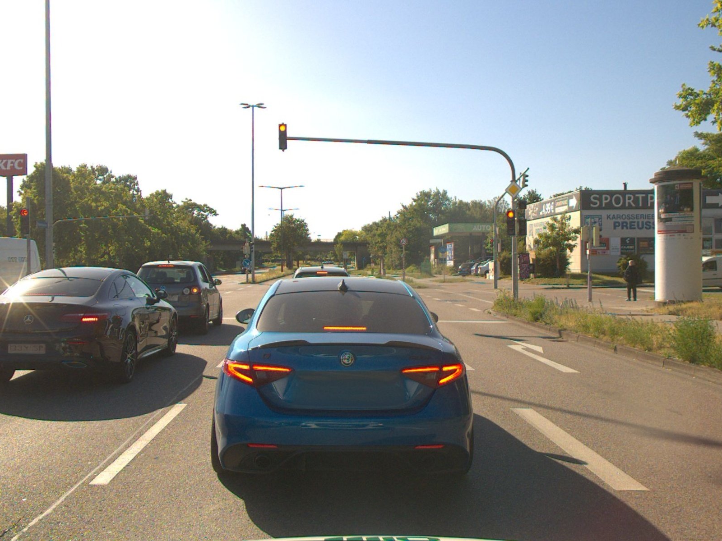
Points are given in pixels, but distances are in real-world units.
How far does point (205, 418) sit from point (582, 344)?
33.3 feet

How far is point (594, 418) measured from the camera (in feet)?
25.1

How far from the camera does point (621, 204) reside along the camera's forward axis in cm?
5575

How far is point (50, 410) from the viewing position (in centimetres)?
769

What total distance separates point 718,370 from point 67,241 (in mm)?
67735

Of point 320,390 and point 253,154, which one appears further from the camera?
point 253,154

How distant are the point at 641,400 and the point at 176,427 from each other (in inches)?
216

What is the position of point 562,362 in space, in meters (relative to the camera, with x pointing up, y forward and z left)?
(-1.46, 12.23, -3.35)

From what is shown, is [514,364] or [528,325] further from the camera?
[528,325]

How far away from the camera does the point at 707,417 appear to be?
25.7 feet

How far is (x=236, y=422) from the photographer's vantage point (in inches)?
182

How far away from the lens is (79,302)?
28.3ft

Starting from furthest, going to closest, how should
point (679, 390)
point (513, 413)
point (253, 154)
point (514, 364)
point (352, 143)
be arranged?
point (253, 154), point (352, 143), point (514, 364), point (679, 390), point (513, 413)

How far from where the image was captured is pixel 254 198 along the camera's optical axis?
6115 cm

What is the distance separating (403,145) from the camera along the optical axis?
2481 cm

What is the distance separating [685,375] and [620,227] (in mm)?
47745

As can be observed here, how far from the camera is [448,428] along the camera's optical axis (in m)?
4.57

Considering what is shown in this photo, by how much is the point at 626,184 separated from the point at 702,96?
32248 millimetres

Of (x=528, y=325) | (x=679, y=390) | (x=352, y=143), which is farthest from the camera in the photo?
(x=352, y=143)

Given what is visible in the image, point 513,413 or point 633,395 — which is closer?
point 513,413

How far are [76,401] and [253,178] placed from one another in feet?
177

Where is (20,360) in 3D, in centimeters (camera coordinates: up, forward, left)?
(-99, 831, 393)

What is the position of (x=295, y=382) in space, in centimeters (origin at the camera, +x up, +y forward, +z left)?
(-68, 462, 41)
